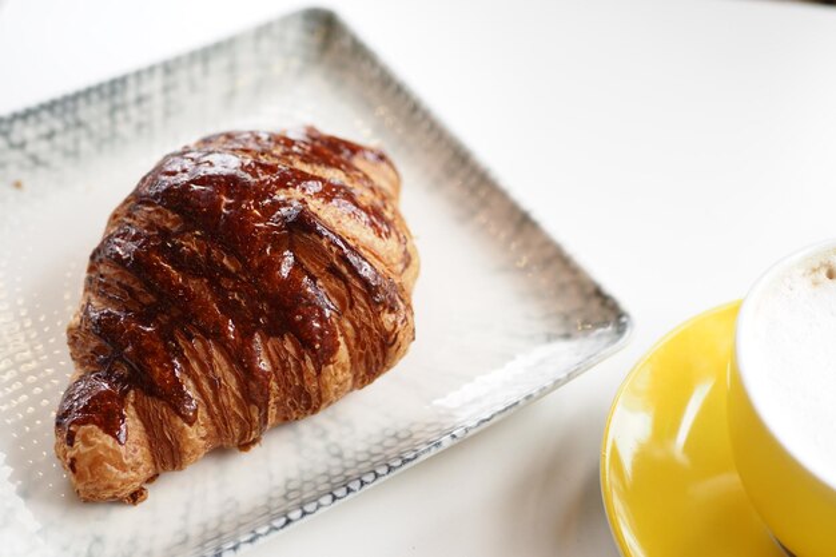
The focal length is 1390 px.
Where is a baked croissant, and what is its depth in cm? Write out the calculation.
Position in the image: (231, 305)
Endpoints: (63, 462), (386, 158)
Span in the image = sqrt((386 - 63)^2 + (462 - 158)^2) = 444 px
True span ≈ 13.5 cm
Depth = focal length * true span / span in the image = 1390 * 13.5 / 444 = 42.3 cm
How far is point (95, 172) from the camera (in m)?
0.51
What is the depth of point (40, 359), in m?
0.45
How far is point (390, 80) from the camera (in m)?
0.55
